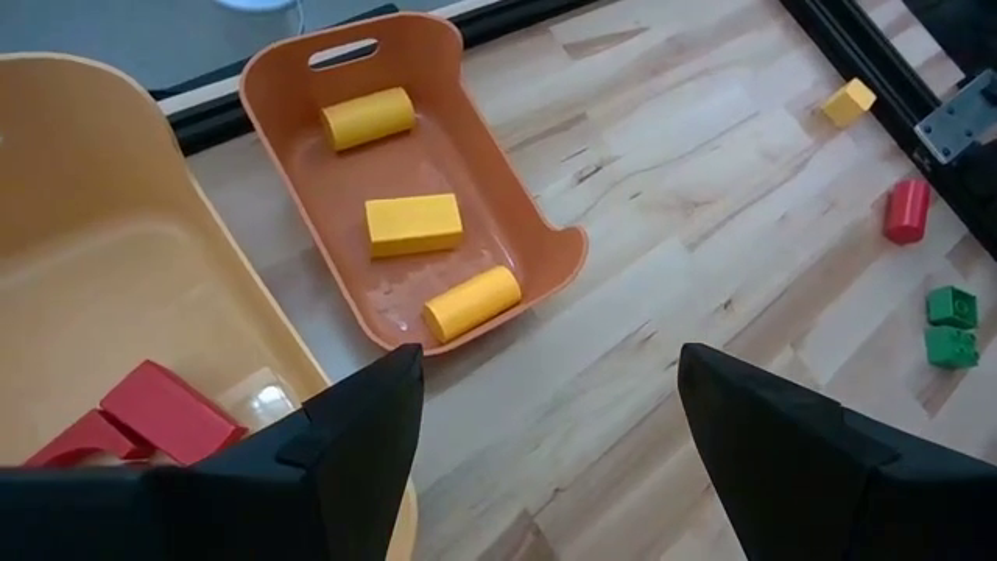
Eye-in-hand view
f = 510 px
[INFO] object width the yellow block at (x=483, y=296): 2.9 cm
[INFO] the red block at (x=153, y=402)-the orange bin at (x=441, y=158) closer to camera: the red block
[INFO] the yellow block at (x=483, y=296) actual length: 6.3 cm
